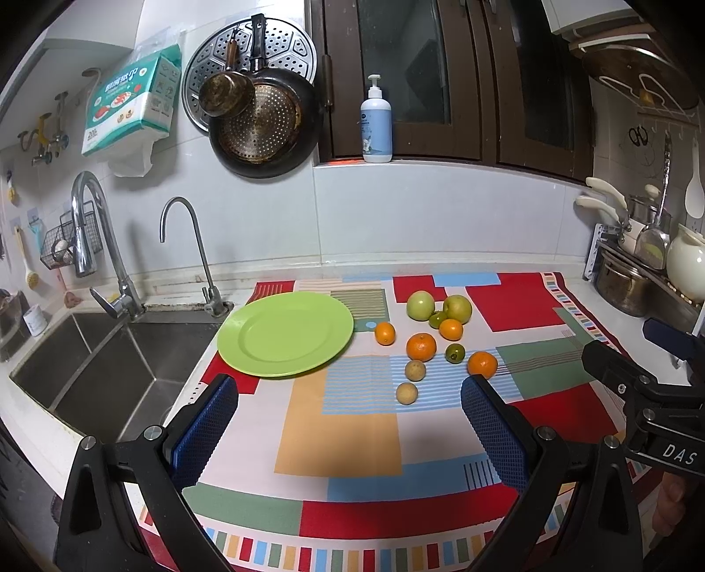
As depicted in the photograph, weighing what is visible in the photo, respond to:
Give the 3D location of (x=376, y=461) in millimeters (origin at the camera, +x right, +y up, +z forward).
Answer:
(27, -163, 236)

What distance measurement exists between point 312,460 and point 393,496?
0.291 feet

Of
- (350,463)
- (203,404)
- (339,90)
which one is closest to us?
(203,404)

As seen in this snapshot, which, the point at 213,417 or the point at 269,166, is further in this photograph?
the point at 269,166

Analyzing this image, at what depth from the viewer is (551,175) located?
1.629 ft

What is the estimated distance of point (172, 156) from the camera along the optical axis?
1.450 feet

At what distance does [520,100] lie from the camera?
41.4 cm

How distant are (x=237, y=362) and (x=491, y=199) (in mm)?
565

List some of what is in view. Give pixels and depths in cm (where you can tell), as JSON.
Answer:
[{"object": "wall", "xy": [257, 213], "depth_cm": 52.0}, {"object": "pump bottle", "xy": [377, 121], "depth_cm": 42.9}, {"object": "steel sink", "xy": [102, 365]}, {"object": "green plate", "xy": [285, 333], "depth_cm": 42.6}]

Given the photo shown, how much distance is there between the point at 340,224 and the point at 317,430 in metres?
0.395

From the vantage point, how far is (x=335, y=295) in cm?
52.4

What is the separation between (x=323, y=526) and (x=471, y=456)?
0.529 ft

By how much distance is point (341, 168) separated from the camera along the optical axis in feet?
1.555

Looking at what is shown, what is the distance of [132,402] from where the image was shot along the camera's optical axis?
0.491 m

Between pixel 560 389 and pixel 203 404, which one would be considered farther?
pixel 560 389

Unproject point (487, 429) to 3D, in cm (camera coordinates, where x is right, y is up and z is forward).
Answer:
(5.0, -4.7, 8.0)

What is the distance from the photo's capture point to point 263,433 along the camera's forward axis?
0.266m

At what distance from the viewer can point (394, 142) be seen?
1.651 ft
